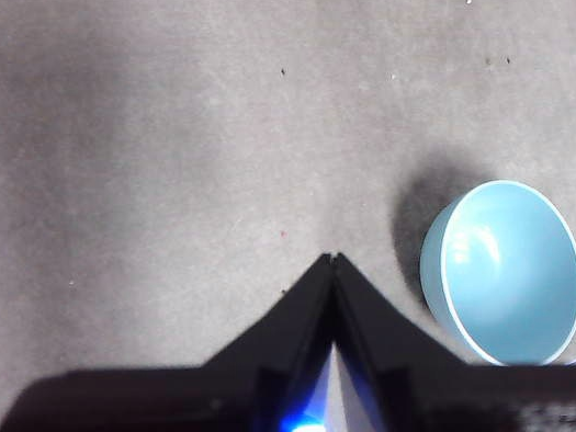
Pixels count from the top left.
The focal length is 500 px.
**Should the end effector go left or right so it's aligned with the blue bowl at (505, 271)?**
right

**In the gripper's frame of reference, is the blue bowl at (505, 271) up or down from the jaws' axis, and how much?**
down by 0.131 m

